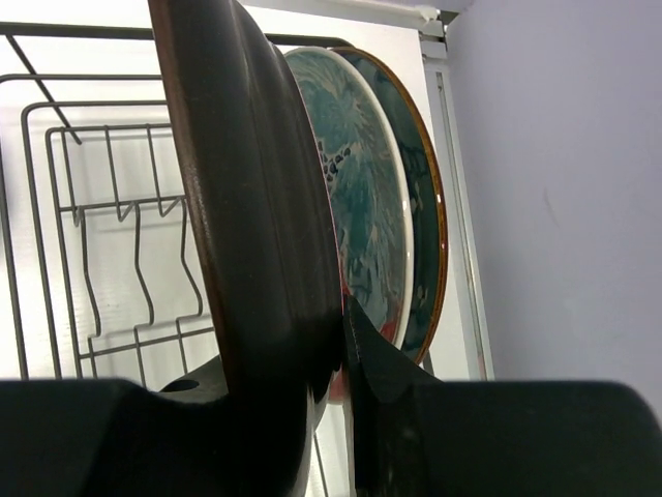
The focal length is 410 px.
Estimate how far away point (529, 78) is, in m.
0.408
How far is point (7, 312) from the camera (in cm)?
29.4
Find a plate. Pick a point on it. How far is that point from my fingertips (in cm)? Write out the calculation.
Where the fingertips would meet: at (318, 304), depth ≈ 14.9 cm
Plate: at (357, 145), depth ≈ 21.3 cm
Forward = object depth - fingertip depth = 21.3 - 14.9 = 6.4 cm
Right of the fingertips ≈ 1.8 cm
Down from the fingertips ≈ -7.4 cm
Straight-line distance = √(forward² + right² + down²) = √(6.4² + 1.8² + (-7.4)²) = 9.9 cm
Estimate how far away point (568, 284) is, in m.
0.385
